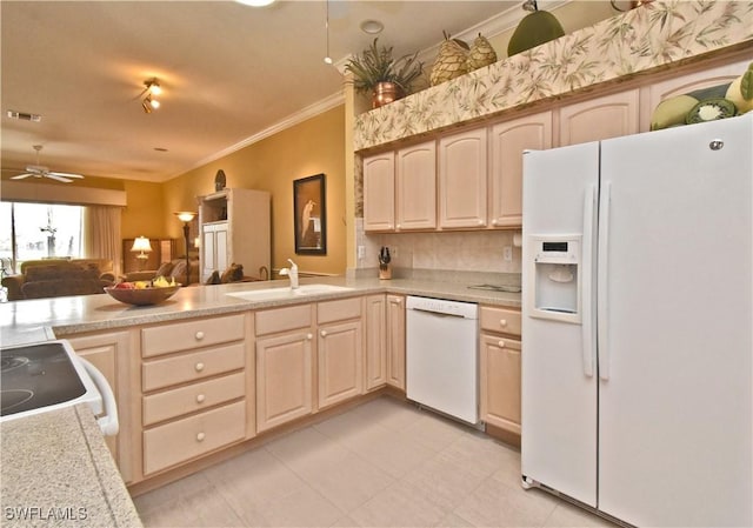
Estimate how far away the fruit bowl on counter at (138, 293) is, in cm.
188.3
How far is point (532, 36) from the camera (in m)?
2.242
